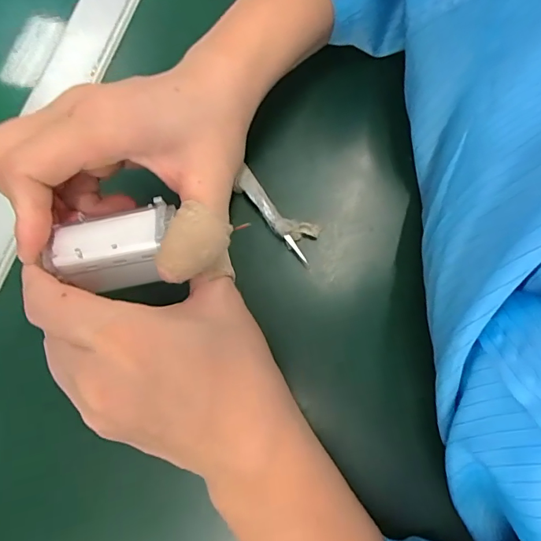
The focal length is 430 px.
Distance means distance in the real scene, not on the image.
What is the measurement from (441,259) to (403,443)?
4.47 inches

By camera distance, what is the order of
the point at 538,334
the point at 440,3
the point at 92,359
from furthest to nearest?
the point at 440,3 > the point at 92,359 > the point at 538,334

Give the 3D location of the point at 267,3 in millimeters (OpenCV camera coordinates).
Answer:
(-2, -137, 223)

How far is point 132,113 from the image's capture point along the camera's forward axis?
6.75 inches

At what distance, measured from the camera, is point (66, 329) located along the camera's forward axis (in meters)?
0.163

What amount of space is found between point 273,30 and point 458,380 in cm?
18.4

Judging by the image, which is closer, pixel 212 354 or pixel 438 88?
pixel 212 354

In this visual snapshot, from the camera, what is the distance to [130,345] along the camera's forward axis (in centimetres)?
15.9

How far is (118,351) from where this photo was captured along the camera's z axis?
0.157m

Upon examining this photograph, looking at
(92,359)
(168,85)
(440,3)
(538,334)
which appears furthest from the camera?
(440,3)

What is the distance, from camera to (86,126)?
0.165 metres

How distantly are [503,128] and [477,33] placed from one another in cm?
6.2

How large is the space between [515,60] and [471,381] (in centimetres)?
13.3

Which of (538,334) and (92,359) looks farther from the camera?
(92,359)

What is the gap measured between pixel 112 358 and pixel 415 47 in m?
0.214

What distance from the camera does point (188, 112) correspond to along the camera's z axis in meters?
0.184

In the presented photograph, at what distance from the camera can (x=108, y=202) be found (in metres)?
0.210

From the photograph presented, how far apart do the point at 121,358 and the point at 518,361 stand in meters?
0.136

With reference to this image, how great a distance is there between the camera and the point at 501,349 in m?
0.149

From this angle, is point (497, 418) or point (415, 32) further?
point (415, 32)

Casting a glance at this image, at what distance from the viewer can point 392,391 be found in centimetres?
25.9

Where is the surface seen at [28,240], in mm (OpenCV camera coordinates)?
(-99, -12, 177)

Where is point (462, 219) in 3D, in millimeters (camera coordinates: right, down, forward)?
(81, -21, 182)
